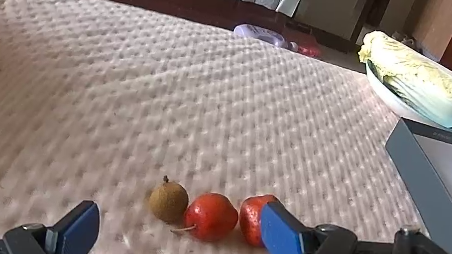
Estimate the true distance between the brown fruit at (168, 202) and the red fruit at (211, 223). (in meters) 0.031 meters
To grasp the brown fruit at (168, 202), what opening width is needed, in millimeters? 24 millimeters
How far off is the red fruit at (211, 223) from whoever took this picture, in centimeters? 22.2 centimeters
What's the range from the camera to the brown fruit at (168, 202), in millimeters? 231 millimeters
